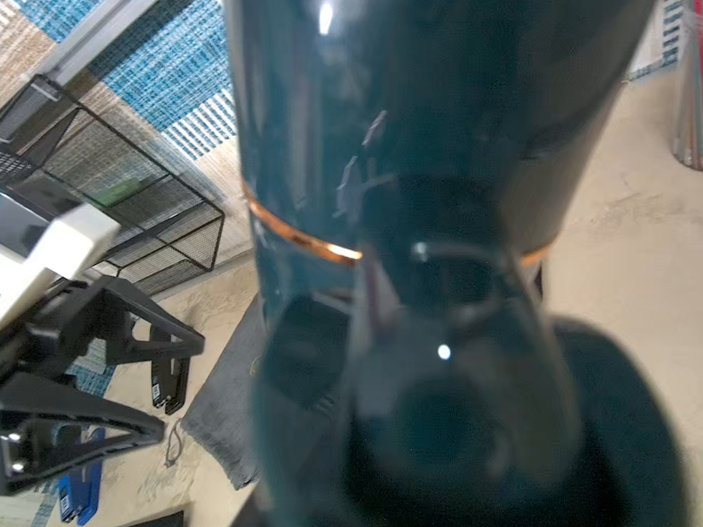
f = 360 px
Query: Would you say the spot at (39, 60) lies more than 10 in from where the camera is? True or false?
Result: true
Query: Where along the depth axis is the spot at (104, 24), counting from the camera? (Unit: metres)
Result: 0.435 m
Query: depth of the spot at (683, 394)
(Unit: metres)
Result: 0.274 m
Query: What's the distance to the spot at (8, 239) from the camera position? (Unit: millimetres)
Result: 209 mm
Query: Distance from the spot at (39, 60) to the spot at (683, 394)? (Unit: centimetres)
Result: 80.7 cm
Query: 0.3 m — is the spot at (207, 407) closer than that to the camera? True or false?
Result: false
